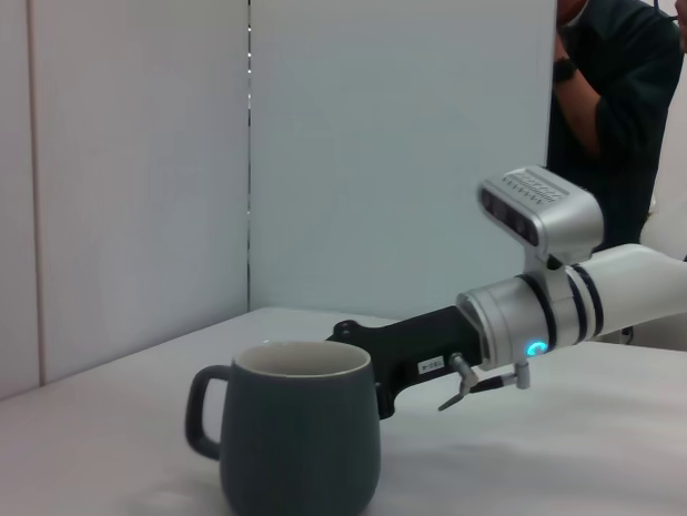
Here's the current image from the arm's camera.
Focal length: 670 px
Query: Which is closer to the camera if you compare pixel (x=238, y=157) and pixel (x=576, y=277)?
Result: pixel (x=576, y=277)
Query: Camera-wise, pixel (x=354, y=68) or pixel (x=49, y=210), which is closer?
Result: pixel (x=49, y=210)
Query: how far away is pixel (x=536, y=91) from the camera in this shot
Result: 76.4 centimeters
Query: depth of pixel (x=408, y=59)
Result: 79.8 centimeters
Query: Can you estimate how far pixel (x=536, y=91) is from pixel (x=408, y=59)?
Result: 15.0 centimeters
Query: Depth reading at pixel (x=265, y=423)?
Result: 34.5 centimeters
Query: Not the pixel distance, the real one: how far is pixel (x=49, y=210) from pixel (x=265, y=423)?
Result: 33.8 centimeters
